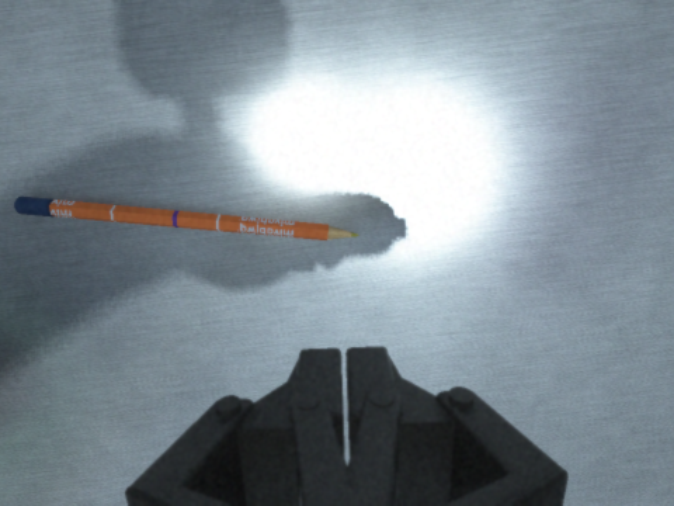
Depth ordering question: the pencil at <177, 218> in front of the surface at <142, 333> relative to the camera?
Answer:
Yes
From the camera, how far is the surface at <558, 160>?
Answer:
16.6 centimeters
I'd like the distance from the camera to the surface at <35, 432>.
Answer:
20.8 centimeters
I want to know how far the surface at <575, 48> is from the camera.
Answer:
15.2 centimeters
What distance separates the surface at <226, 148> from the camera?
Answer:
16.2 centimeters
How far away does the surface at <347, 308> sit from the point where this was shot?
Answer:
18.8 centimeters
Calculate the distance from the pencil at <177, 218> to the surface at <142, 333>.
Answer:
6.7 centimeters
